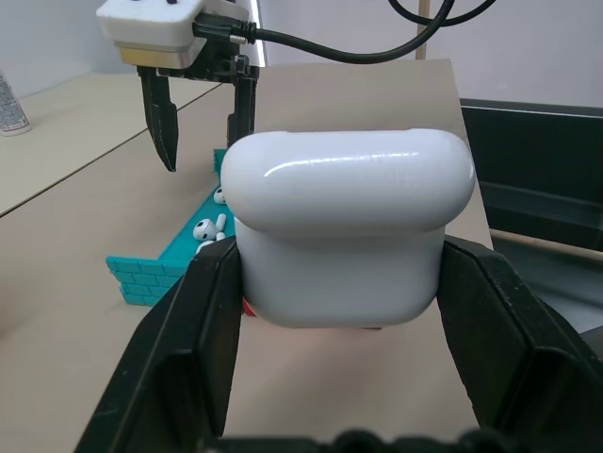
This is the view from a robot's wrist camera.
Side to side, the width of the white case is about 1.8 inches.
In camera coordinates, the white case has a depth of 2.8 inches.
